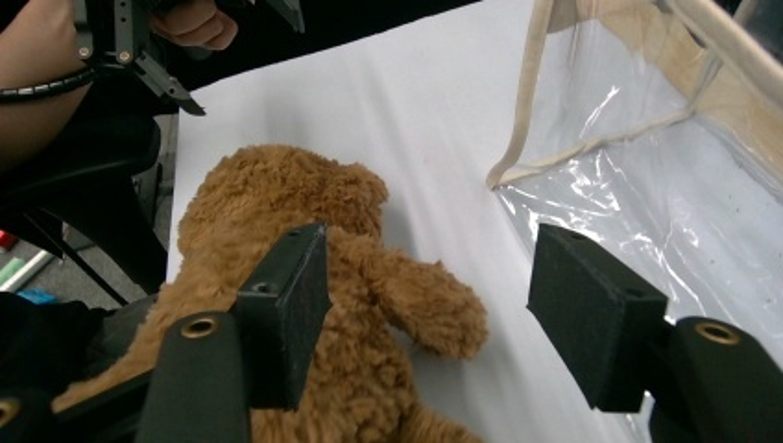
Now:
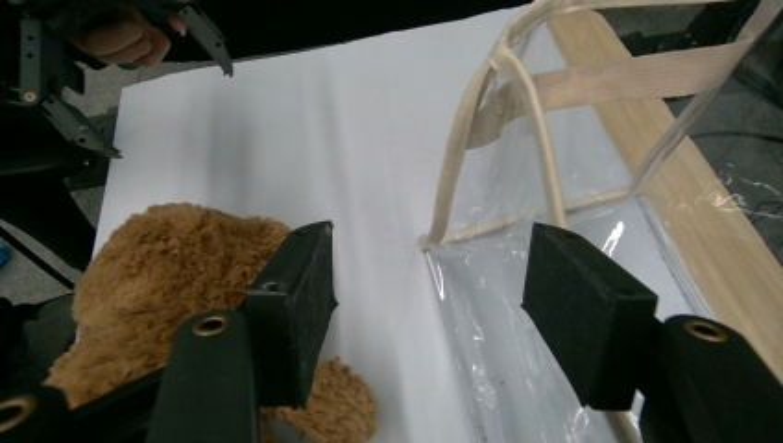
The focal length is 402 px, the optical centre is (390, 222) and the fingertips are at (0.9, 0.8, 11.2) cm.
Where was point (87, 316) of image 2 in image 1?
[196, 241]
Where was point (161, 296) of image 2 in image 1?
[268, 206]
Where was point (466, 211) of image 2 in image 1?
[528, 150]
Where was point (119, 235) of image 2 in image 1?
[216, 170]
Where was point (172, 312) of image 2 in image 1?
[282, 216]
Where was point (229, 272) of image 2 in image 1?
[325, 189]
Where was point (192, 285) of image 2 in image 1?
[296, 196]
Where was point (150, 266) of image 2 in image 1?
[254, 183]
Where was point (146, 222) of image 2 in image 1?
[241, 155]
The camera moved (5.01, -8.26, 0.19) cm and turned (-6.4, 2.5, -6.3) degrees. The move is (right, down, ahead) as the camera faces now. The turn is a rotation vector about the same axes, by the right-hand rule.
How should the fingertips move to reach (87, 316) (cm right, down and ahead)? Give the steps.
In image 1: (196, 241)
Lens distortion: small
Without the rotation = (196, 241) rotated by (6.4, -2.5, 6.3) degrees = (175, 173)
Parallax in y = 173 - 316 = -143 px
Pixels from centre = 173 - 222 = -49 px
Depth = (focal length * move down - pixels from centre * move ahead) / parallax = (402 * (-8.26) - (-49) * 0.19) / (-143) = (-3320.52 - (-9.31)) / (-143) = -3311.21 / (-143) = 23.2 cm
Right of the camera ~ -17.7 cm
Down from the camera ~ 5.5 cm
From the fingertips = (right, down, depth) - fingertips = (-17.7, 5.5, 23.2) - (0.9, 0.8, 11.2) = (-18.6, 4.7, 12.0) cm
Between the fingers? no
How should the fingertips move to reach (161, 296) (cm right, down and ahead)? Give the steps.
In image 1: (268, 206)
Lens distortion: small
Without the rotation = (268, 206) rotated by (6.4, -2.5, 6.3) degrees = (252, 145)
Parallax in y = 145 - 296 = -151 px
Pixels from centre = 145 - 222 = -77 px
Depth = (focal length * move down - pixels from centre * move ahead) / parallax = (402 * (-8.26) - (-77) * 0.19) / (-151) = (-3320.52 - (-14.63)) / (-151) = -3305.89 / (-151) = 21.9 cm
Right of the camera = (x - centre x) * depth / focal length = (161 - 390) * 21.9 / 402 = -12.5 cm
Down from the camera = (y - centre y) * depth / focal length = (296 - 222) * 21.9 / 402 = 4.0 cm
From the fingertips = (right, down, depth) - fingertips = (-12.5, 4.0, 21.9) - (0.9, 0.8, 11.2) = (-13.4, 3.2, 10.7) cm
Between the fingers? no
